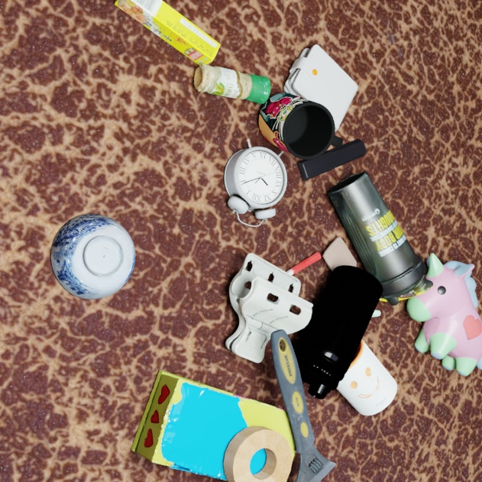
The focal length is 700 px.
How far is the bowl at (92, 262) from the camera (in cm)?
91.2
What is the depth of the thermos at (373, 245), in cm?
114.6
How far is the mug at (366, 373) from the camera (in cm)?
112.5
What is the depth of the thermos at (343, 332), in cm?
106.6
